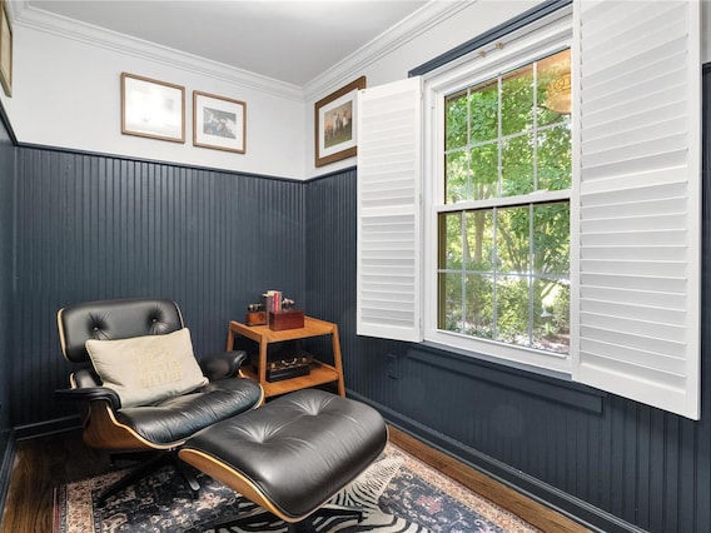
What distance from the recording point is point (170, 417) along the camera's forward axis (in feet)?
5.79

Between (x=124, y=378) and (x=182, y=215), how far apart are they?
1343 millimetres

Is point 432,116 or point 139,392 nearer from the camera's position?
point 139,392

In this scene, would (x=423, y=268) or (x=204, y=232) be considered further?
(x=204, y=232)

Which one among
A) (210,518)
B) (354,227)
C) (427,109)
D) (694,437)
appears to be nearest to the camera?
(694,437)

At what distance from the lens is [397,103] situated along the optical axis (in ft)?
7.88

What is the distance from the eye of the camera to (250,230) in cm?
323

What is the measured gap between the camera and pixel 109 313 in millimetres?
2249

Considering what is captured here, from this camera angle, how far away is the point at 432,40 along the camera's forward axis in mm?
2343

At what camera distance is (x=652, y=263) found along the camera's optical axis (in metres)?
1.38

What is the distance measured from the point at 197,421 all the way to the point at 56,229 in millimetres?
1633

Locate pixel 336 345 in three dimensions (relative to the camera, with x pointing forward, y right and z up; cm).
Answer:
(289, -14, -59)

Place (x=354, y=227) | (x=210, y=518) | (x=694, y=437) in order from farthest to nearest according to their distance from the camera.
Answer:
(x=354, y=227)
(x=210, y=518)
(x=694, y=437)

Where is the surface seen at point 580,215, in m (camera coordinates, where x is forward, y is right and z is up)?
(1.60, 0.91, 0.21)

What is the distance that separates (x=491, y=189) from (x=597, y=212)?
26.1 inches

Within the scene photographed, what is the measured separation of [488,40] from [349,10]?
88 cm

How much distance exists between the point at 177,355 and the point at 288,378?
86 centimetres

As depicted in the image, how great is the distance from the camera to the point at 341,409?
174 centimetres

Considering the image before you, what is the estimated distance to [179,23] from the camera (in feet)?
8.12

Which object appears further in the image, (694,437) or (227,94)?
(227,94)

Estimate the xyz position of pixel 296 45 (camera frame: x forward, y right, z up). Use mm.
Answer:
(2734, -415, 1543)

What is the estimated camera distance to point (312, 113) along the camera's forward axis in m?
3.40

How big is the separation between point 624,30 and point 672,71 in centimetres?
26
